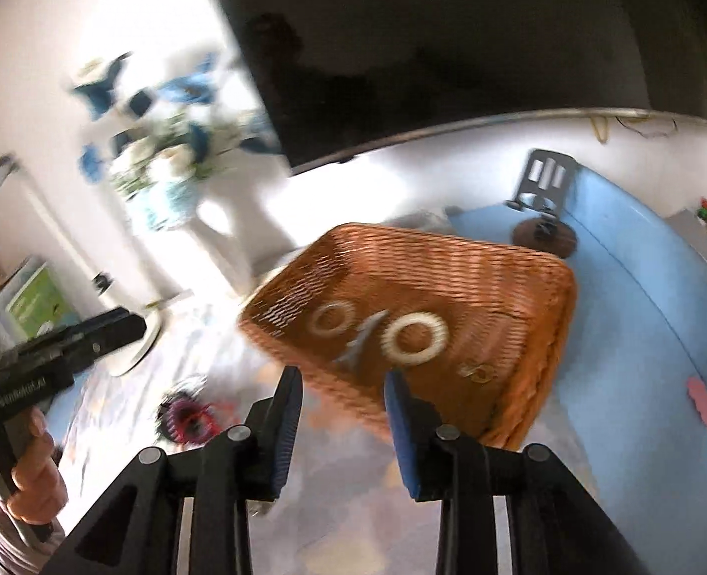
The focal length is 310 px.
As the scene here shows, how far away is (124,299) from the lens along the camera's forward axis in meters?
0.464

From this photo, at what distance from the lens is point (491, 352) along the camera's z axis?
0.237 m

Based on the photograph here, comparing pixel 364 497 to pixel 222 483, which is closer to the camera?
pixel 222 483

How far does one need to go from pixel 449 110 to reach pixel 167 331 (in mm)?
533

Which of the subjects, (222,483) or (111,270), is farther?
(111,270)

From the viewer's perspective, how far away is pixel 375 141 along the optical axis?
0.948 feet

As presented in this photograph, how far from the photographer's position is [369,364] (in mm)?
262

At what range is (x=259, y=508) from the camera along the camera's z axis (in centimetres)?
20.0

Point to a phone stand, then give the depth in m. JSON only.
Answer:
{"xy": [544, 199], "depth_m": 0.291}

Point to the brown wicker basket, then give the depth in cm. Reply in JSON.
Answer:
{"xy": [534, 284], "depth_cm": 23.6}

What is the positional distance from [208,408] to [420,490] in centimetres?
31.9

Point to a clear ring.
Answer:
(329,320)

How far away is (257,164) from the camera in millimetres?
399

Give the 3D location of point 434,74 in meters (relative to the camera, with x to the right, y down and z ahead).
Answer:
(0.081, -0.210, 0.242)

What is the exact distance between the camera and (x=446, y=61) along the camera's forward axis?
23.2cm

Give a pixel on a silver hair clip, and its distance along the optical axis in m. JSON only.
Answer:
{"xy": [360, 346], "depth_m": 0.278}

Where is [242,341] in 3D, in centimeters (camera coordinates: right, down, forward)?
(-14.5, 7.1, 37.9)

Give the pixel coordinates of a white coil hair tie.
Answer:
[413, 339]

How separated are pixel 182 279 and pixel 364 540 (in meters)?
0.538

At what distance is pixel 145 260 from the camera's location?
0.497 meters

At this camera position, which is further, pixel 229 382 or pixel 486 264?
pixel 229 382

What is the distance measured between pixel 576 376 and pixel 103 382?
2.322ft
